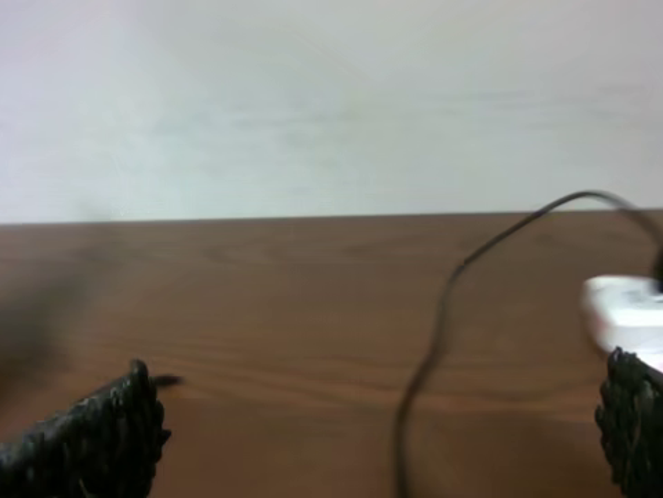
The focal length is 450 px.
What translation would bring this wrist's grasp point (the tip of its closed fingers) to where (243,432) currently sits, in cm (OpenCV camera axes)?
(-7.1, 9.8, 23.7)

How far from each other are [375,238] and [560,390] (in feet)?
1.016

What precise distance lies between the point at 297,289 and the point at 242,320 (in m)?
0.069

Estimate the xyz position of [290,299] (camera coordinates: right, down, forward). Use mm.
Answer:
(-42, 53, 480)

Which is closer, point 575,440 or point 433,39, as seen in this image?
point 575,440

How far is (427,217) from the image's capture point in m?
0.611

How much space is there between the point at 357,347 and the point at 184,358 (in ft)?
0.515

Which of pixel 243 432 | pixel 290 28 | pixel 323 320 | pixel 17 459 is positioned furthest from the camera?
pixel 290 28

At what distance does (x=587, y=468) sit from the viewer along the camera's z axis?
0.259m

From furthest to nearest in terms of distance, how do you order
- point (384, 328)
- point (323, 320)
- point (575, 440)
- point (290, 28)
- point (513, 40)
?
point (290, 28)
point (513, 40)
point (323, 320)
point (384, 328)
point (575, 440)

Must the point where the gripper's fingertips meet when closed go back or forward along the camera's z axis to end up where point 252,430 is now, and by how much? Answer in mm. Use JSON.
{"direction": "forward", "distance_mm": 235}

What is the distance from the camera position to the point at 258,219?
68.8 centimetres

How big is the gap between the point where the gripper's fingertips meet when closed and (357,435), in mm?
236

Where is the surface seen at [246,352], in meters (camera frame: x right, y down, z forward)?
(-0.076, 0.093, 0.413)

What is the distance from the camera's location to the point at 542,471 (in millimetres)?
263

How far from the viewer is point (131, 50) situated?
1.998 ft

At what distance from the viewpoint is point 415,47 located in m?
0.526

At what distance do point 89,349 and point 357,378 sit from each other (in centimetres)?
27.3

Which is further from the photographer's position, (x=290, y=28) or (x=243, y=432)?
(x=290, y=28)

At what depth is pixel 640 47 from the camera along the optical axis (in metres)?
0.471

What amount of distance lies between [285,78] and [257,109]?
59mm

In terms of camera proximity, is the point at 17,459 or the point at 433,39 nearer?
the point at 17,459

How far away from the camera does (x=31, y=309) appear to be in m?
0.548

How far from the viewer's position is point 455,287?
453mm

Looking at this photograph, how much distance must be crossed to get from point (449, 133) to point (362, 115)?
4.51 inches

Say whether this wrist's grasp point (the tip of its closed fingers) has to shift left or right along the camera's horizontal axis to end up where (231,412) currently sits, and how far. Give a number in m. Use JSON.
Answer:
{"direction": "left", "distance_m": 0.084}

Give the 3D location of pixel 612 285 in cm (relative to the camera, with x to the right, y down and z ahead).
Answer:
(22.2, 2.9, 33.4)
